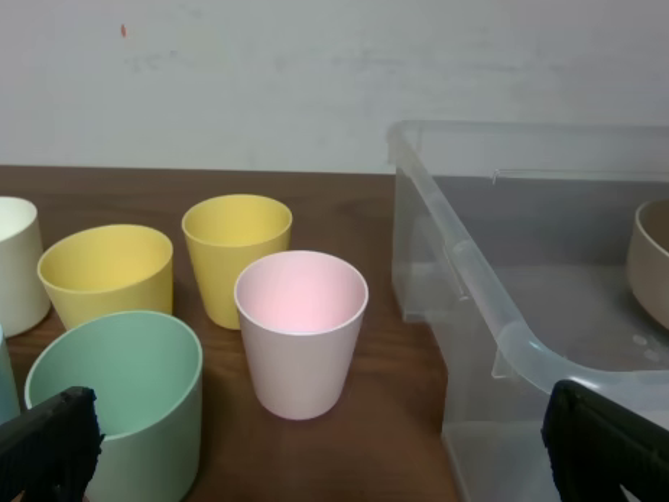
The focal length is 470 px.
[request] Horizontally in the camera view, the space between the pink cup seen at (x=301, y=287) and the mint cup seen at (x=130, y=356) lies on which side of the pink cup seen at (x=301, y=287), left or right?
1) right
2) left
[reply] 2) left
[request] To move the pink cup seen at (x=301, y=287) onto the spot of the mint cup seen at (x=130, y=356) by the shortest path, which way does it go in the image, right or left?
1) right
2) left
[reply] 2) left
